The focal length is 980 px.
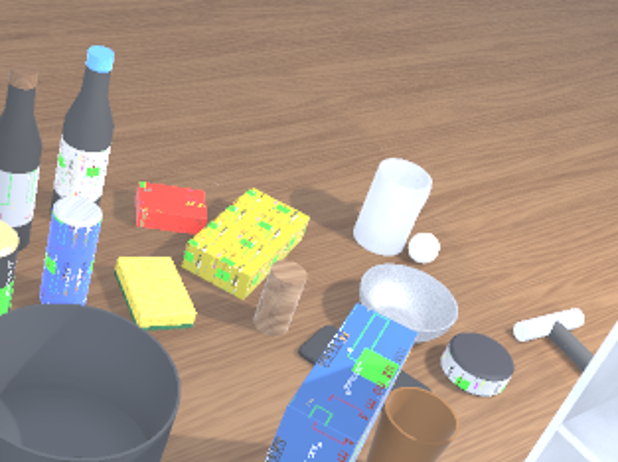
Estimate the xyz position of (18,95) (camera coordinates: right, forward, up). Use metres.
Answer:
(-0.313, 1.055, 0.146)

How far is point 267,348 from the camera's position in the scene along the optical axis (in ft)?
3.798

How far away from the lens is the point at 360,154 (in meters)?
1.601

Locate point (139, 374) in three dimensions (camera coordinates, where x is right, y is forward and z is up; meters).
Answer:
(-0.171, 0.972, -0.144)

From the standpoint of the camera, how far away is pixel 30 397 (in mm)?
982

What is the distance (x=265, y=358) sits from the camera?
44.98 inches

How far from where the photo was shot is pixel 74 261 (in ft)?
3.458

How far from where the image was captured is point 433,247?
137.5cm

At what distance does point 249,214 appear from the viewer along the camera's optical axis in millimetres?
1301

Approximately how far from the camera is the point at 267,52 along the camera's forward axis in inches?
71.15

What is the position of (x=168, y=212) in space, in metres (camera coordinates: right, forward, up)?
(-0.182, 1.272, 0.024)

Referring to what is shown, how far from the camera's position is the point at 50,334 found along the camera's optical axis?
0.962 metres
